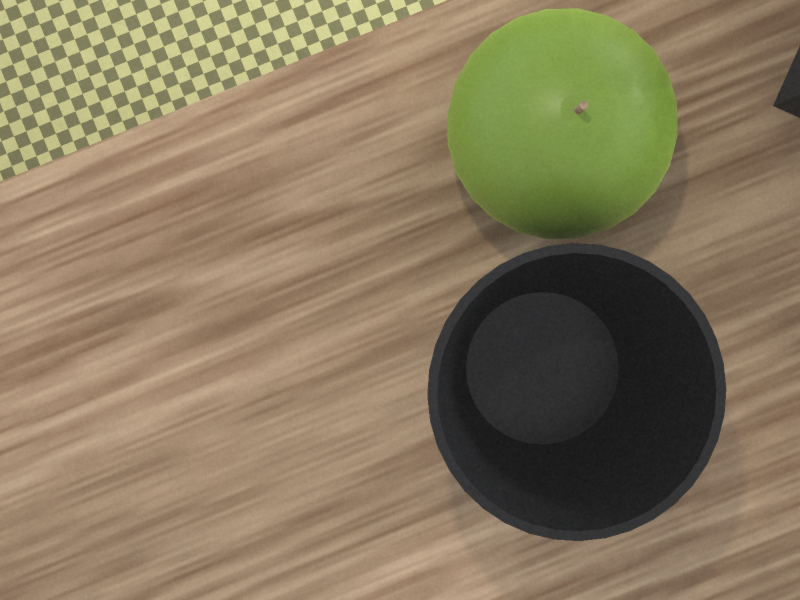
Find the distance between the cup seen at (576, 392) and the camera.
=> 39.9 cm
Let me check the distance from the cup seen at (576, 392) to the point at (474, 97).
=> 12.2 cm
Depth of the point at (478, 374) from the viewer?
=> 39.9 cm
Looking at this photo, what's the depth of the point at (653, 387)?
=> 36.6 cm
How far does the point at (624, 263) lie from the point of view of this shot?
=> 32.2 cm
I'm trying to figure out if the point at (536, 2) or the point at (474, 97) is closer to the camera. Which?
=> the point at (474, 97)
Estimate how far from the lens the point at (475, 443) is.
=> 36.0 cm
